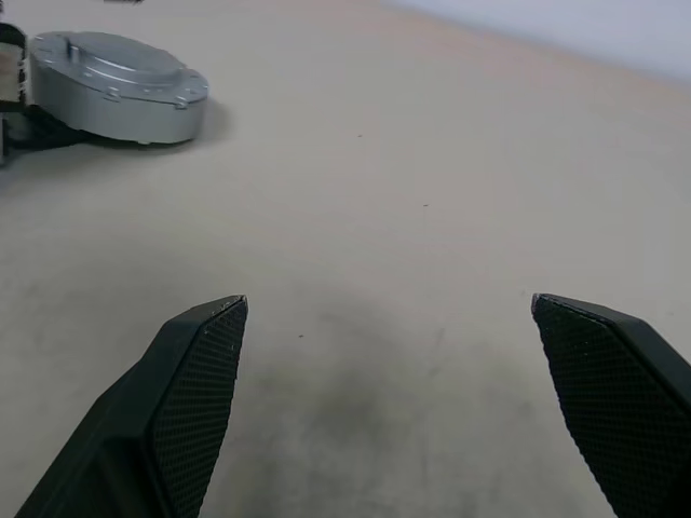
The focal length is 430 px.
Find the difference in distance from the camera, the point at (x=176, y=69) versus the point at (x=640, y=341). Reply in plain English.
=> In this image, the point at (x=176, y=69) is behind the point at (x=640, y=341) by roughly 121 mm.
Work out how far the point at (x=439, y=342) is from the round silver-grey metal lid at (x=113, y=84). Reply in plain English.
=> The segment joining the point at (x=439, y=342) and the round silver-grey metal lid at (x=113, y=84) has a length of 165 mm.
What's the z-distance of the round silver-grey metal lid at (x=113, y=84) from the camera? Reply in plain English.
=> From the viewpoint of this photo, the round silver-grey metal lid at (x=113, y=84) is 174 mm away.
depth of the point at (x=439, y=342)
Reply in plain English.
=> The camera is separated from the point at (x=439, y=342) by 145 mm.
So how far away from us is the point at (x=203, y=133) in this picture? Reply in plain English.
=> The point at (x=203, y=133) sits 221 mm from the camera.
